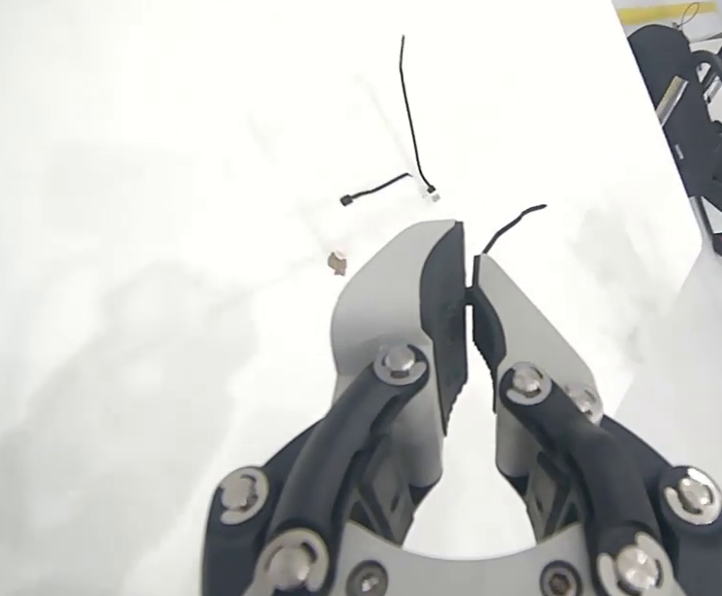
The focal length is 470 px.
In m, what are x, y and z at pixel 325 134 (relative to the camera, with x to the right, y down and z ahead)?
(-0.021, -0.095, 0.272)

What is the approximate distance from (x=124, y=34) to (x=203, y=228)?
0.310 ft

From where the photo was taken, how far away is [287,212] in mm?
253

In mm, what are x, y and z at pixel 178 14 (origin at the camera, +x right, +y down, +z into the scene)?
(-90, -140, 235)

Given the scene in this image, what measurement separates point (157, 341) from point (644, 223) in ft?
1.67

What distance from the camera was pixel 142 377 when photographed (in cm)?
20.9

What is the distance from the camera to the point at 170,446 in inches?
8.32

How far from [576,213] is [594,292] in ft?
0.26

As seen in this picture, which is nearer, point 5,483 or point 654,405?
point 5,483

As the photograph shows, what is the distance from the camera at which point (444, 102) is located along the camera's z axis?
1.084ft

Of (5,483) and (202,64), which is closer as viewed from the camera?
(5,483)

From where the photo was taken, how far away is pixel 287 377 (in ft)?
0.79

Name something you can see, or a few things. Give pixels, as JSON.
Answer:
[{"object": "thin black zip tie", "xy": [515, 222]}]

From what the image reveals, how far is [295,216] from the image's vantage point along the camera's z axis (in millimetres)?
255

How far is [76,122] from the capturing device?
0.21 meters

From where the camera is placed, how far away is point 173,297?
8.65 inches

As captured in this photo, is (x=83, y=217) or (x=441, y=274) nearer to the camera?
(x=441, y=274)

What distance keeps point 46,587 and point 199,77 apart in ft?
0.71
